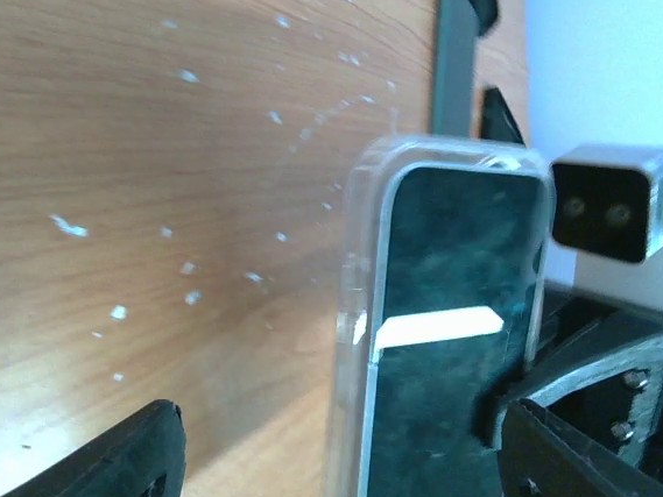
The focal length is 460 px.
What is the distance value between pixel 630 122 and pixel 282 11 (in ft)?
1.940

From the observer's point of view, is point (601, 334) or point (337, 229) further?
point (337, 229)

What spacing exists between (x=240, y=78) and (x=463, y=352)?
0.469ft

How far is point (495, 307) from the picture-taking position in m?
0.139

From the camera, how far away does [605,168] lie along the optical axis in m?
0.171

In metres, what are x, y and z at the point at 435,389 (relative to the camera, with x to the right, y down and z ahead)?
(0.030, 0.041, 0.132)

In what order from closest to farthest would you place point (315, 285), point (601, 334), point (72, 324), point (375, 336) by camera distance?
point (375, 336) → point (72, 324) → point (601, 334) → point (315, 285)

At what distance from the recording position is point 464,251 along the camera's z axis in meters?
0.127

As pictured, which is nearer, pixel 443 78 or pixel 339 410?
pixel 339 410

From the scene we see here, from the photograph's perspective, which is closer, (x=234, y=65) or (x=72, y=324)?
(x=72, y=324)

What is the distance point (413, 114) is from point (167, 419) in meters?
0.296

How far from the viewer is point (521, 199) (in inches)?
5.35

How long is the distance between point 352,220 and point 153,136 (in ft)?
0.285

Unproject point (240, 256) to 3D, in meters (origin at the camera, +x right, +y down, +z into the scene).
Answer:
(-0.039, 0.004, 0.196)

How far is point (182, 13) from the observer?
0.561ft

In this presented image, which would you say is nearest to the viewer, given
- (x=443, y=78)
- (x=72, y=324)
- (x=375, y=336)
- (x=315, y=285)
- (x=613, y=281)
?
(x=375, y=336)

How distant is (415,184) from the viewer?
4.50 inches

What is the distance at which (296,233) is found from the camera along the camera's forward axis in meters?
0.226

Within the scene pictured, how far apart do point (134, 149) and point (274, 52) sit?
90mm

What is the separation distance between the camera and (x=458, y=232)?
125 millimetres

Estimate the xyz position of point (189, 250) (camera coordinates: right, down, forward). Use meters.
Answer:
(-0.054, 0.001, 0.174)

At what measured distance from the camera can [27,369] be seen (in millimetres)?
128

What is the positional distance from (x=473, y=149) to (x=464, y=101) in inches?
12.19
